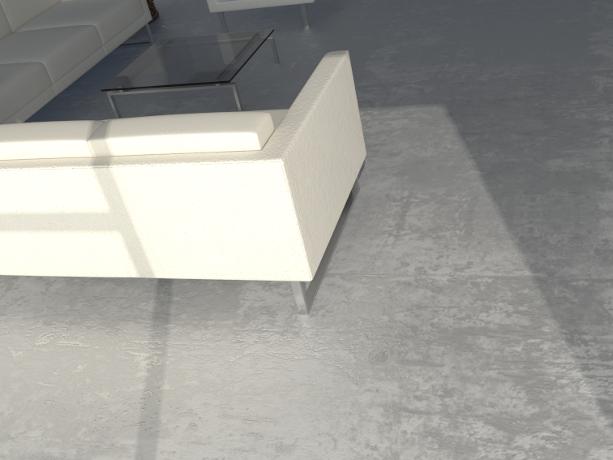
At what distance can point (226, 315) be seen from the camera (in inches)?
96.4

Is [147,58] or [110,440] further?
[147,58]

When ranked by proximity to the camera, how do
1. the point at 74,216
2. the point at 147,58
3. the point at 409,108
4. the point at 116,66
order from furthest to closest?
the point at 116,66
the point at 147,58
the point at 409,108
the point at 74,216

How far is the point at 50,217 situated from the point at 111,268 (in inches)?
10.1

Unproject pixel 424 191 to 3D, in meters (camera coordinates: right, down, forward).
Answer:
(0.47, -0.15, 2.84)

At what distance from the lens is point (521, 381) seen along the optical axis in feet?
6.36

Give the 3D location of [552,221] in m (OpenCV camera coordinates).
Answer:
(0.87, -0.03, 2.50)

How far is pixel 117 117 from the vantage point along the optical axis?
4.11m

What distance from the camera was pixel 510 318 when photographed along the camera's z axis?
2149 mm

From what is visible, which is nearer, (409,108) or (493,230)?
(493,230)

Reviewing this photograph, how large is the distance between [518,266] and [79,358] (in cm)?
149

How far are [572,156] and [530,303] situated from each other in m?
0.90

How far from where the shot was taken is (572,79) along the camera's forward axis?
3386 mm

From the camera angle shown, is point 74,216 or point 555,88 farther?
point 555,88

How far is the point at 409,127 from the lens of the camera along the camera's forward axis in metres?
3.31

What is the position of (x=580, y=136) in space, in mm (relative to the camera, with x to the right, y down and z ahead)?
(1140, -388, 2939)

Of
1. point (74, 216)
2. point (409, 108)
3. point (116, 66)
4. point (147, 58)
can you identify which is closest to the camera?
point (74, 216)

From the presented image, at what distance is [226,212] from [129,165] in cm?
32

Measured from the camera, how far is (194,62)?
4066 millimetres

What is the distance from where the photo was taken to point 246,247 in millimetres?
2238

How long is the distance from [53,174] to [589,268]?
1.72 metres

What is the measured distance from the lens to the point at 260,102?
3.90m

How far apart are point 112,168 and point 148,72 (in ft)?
6.59
